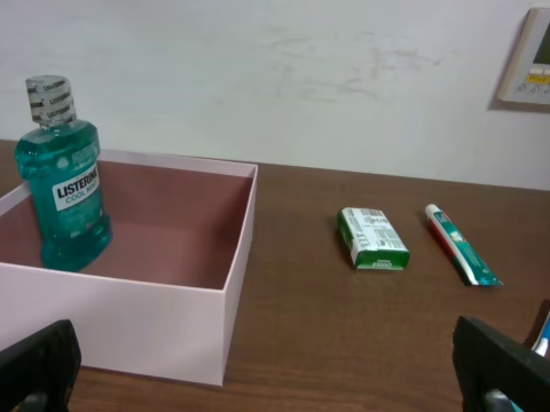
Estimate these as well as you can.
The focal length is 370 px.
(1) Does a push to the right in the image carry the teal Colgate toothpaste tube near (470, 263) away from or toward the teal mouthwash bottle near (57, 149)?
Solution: Away from
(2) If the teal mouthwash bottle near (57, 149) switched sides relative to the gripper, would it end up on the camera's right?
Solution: Yes
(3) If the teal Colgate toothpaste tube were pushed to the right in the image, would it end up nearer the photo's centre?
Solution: No
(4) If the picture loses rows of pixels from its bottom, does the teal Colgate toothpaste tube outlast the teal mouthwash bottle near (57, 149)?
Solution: No
